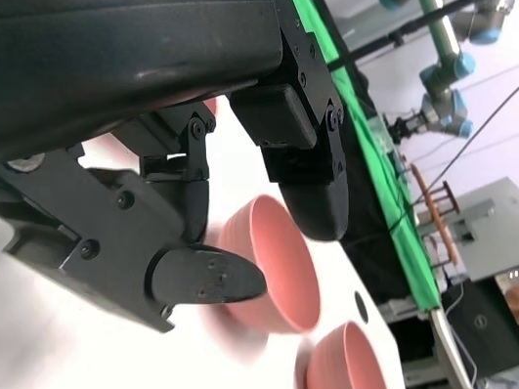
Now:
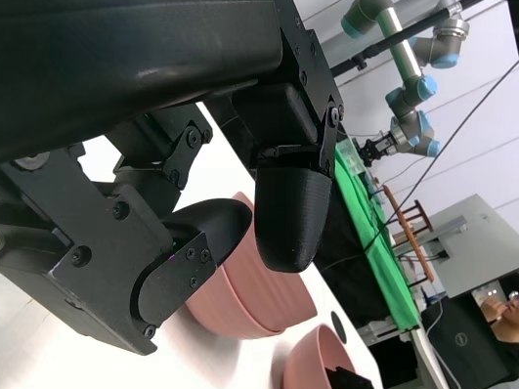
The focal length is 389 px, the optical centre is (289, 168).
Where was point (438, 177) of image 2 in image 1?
[470, 157]
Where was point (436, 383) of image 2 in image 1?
[452, 363]
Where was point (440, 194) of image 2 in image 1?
[471, 174]
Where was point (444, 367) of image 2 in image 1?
[461, 347]
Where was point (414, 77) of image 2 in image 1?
[452, 55]
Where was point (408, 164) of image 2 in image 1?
[438, 144]
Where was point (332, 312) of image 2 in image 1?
[356, 292]
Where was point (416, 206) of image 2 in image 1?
[444, 188]
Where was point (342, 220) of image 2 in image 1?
[368, 199]
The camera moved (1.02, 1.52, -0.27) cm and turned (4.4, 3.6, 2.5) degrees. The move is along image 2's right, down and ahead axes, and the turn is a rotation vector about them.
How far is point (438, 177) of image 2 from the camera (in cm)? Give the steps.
Match in image 1: (470, 157)
Lens distortion: small
With the camera's turn undone = (470, 157) rotated by (-4.4, -3.6, -2.5) degrees = (441, 180)
Parallax in x = 441 - 438 = 3 px, too small to triangulate
Depth by eye: about 229.5 cm
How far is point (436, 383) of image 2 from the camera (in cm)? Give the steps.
Match in image 1: (452, 363)
Lens distortion: small
With the camera's turn undone = (452, 363) rotated by (-4.4, -3.6, -2.5) degrees = (439, 389)
Parallax in y = 389 - 383 = 6 px, too small to triangulate
Depth by eye: about 131.0 cm
